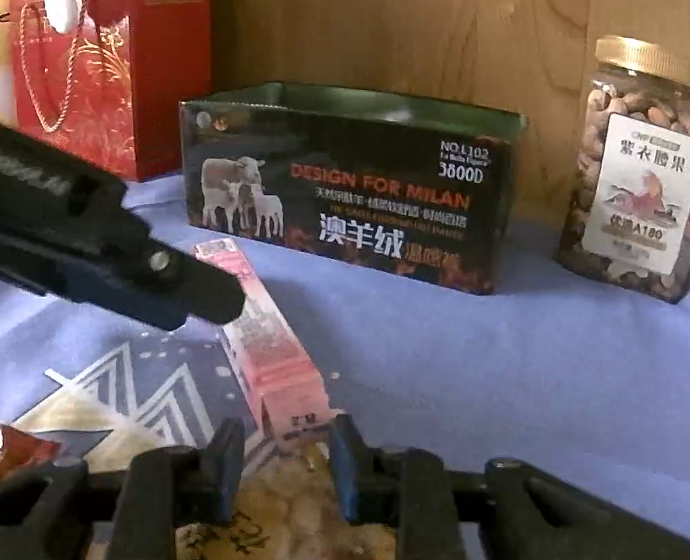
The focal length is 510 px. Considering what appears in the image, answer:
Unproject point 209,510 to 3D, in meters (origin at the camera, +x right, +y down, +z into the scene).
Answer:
(-0.024, 0.042, 0.084)

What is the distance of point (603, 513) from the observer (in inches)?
2.65

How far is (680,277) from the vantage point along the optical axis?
0.897ft

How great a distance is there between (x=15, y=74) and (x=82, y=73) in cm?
12.3

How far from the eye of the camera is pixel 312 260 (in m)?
0.29

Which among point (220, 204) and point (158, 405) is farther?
point (220, 204)

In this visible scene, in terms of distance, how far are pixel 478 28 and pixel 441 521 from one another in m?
0.38

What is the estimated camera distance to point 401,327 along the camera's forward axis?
235 millimetres

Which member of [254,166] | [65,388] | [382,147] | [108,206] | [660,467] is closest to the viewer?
[108,206]

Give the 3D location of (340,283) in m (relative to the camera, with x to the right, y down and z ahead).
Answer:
(-0.002, 0.002, 0.268)

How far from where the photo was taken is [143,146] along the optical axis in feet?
1.31

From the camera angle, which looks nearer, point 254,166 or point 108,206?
point 108,206

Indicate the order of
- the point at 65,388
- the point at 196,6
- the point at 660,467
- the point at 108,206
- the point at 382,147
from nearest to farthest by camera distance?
the point at 108,206 → the point at 660,467 → the point at 65,388 → the point at 382,147 → the point at 196,6

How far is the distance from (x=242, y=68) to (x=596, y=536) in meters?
0.49

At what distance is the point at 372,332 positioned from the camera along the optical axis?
22.8 centimetres

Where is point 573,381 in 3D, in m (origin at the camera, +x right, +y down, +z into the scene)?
(0.100, 0.043, 0.204)

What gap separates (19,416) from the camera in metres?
0.16

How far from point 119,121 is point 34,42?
14.7 centimetres

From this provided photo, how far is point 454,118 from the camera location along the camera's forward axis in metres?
0.34

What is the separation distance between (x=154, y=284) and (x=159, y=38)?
1.053ft

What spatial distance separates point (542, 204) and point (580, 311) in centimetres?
16.0

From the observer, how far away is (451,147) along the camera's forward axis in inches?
9.45

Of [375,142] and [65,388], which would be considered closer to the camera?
[65,388]
